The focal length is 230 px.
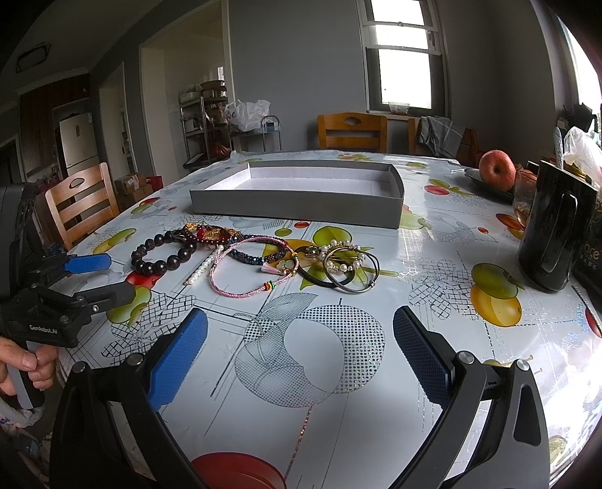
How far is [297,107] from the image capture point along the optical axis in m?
1.306

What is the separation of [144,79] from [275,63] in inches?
59.00

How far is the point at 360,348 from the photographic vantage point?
12.5 centimetres

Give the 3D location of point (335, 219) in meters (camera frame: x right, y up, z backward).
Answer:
(0.043, 0.032, -0.264)

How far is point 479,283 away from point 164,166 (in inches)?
105.87

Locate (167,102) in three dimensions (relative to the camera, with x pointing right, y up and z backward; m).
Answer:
(-1.436, 1.589, -1.890)

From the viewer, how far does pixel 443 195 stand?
0.338m

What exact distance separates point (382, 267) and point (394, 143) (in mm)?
1283

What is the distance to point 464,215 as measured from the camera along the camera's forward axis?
27.0 cm

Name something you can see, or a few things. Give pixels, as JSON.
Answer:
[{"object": "hair ties", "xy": [344, 269]}]

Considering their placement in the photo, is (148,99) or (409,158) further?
(148,99)

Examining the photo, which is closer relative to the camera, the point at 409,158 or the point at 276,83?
the point at 409,158

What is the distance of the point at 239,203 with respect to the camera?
291 millimetres

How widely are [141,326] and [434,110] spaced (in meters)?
1.653

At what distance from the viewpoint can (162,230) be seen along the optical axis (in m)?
0.293

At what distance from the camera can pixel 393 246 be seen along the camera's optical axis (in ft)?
0.714

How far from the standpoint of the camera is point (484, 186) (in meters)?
0.350
